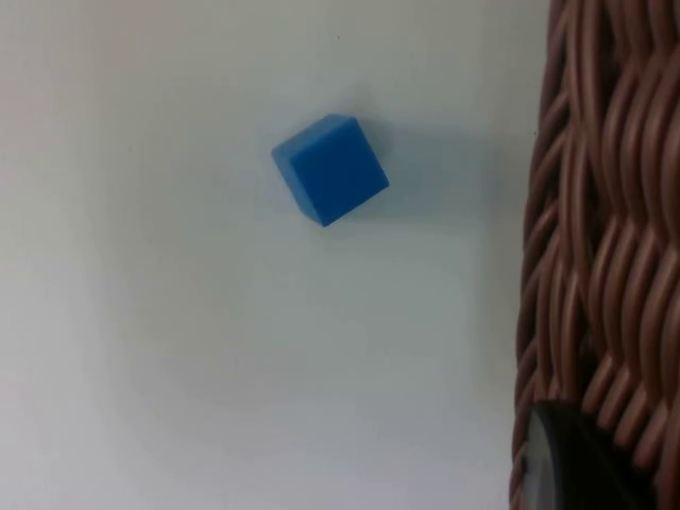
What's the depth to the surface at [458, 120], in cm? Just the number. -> 27.8
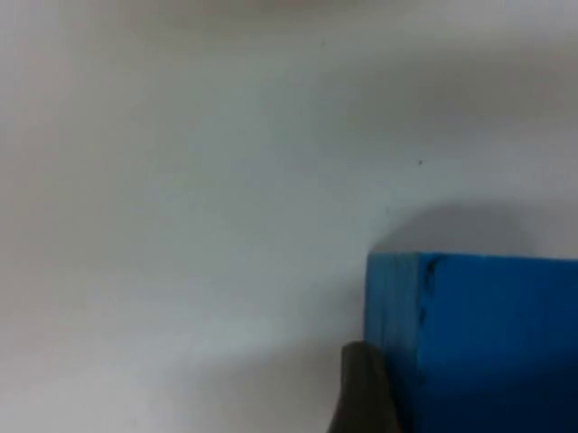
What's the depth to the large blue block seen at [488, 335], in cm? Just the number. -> 9.0
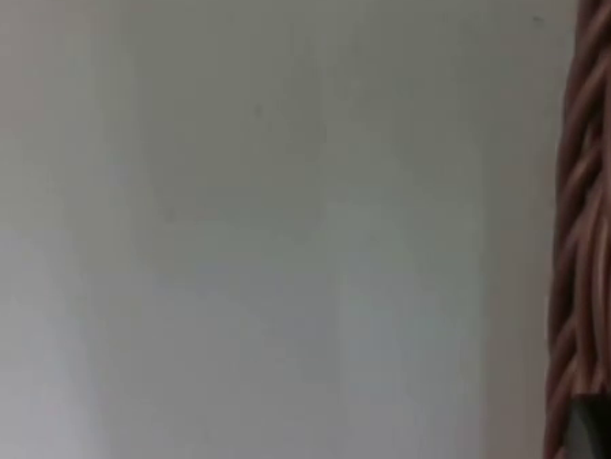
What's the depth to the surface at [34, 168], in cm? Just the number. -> 16.7
